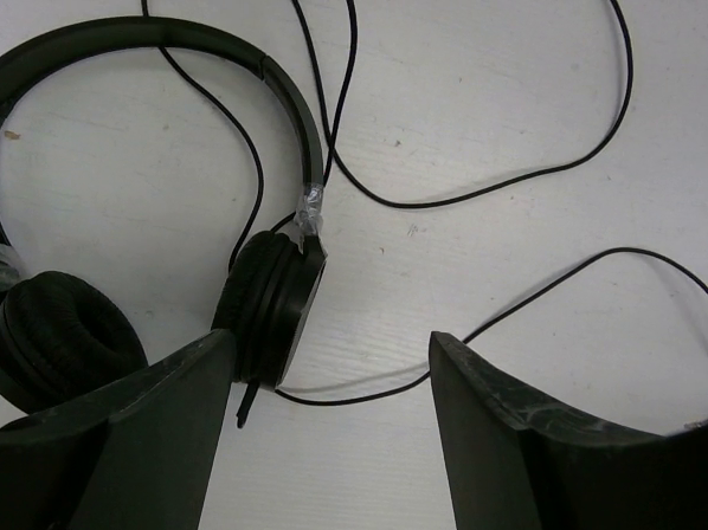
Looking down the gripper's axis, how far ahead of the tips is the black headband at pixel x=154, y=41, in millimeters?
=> 140 millimeters
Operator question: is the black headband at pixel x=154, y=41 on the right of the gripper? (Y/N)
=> N
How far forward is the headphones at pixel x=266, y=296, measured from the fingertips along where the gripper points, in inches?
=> 1.2 inches
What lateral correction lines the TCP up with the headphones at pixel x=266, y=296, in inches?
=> Left by 1.0 inches
